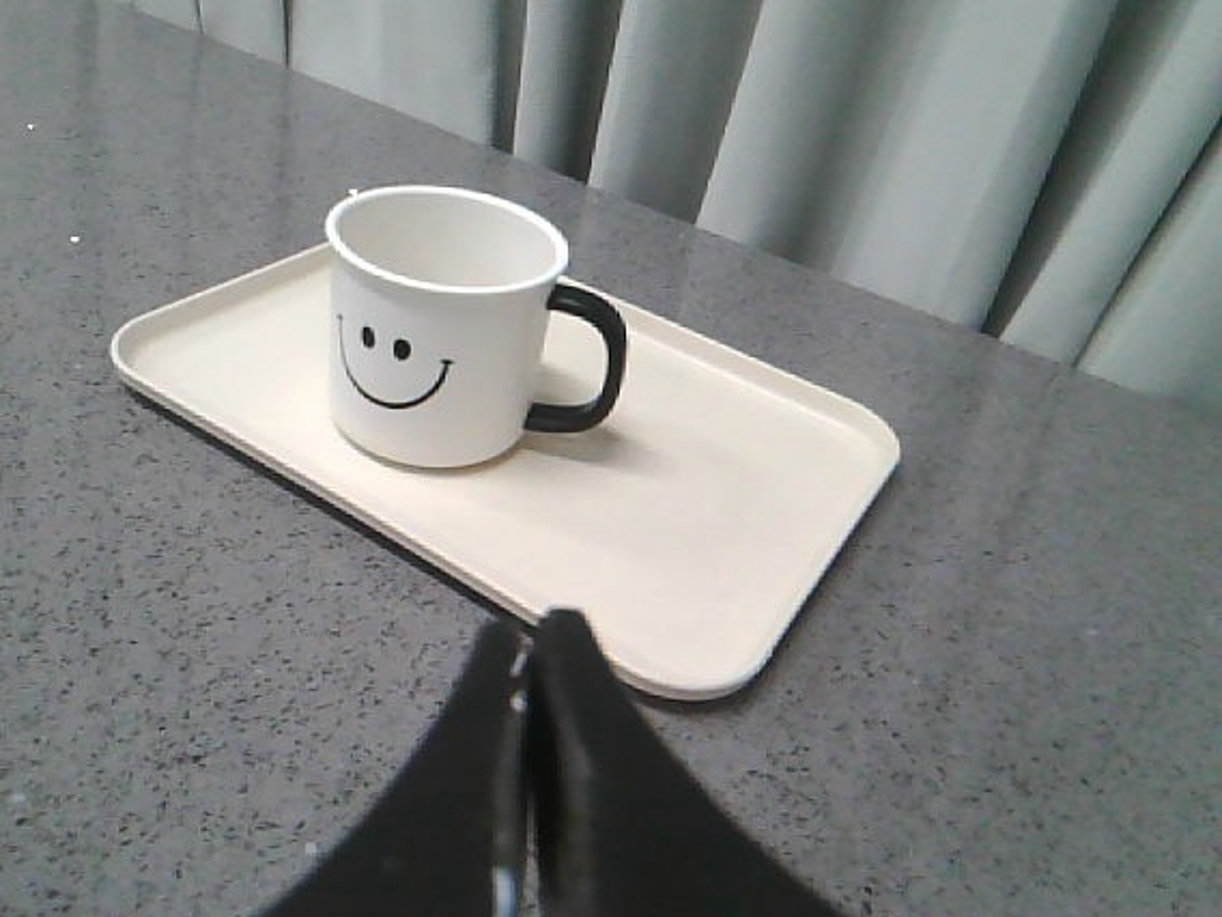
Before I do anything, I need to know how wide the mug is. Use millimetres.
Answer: 113 millimeters
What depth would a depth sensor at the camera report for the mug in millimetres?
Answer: 378 millimeters
